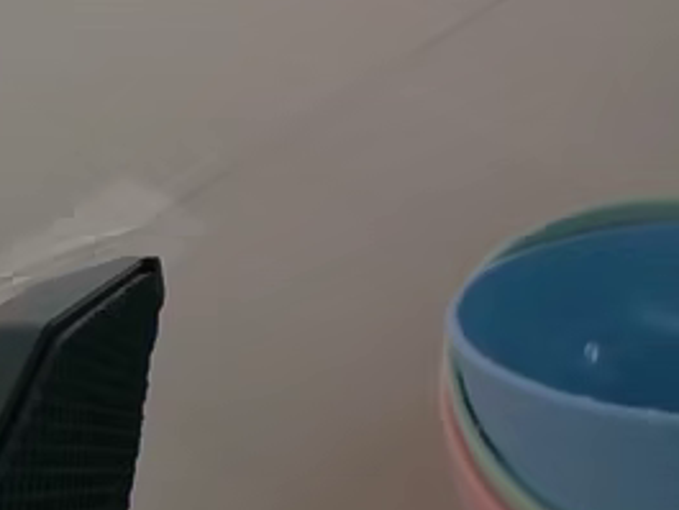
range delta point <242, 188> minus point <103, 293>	342 millimeters
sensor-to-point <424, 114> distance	493 millimeters
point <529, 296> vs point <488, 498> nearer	point <488, 498>
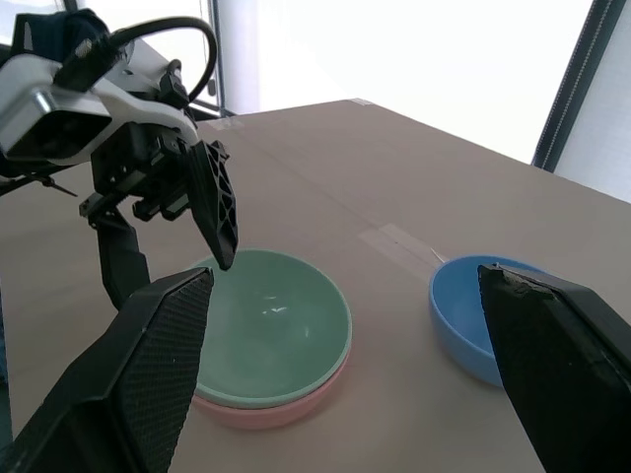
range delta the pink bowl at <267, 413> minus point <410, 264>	-198 millimeters
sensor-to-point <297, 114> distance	812 millimeters
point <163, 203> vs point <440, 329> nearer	point <163, 203>
